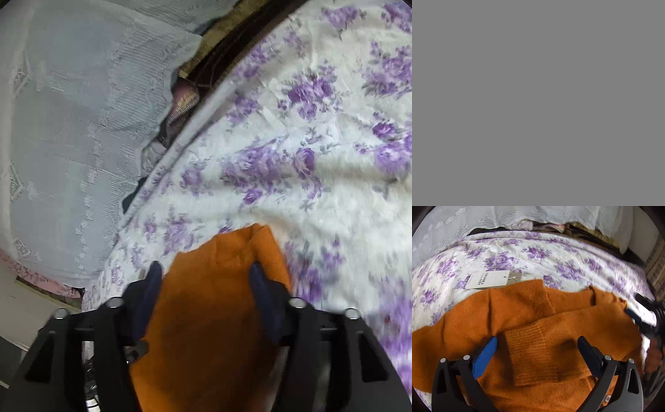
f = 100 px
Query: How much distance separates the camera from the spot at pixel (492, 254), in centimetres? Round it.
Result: 18 cm
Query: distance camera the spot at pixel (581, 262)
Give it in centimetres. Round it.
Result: 21 cm
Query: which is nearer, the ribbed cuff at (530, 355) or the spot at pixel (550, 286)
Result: the ribbed cuff at (530, 355)
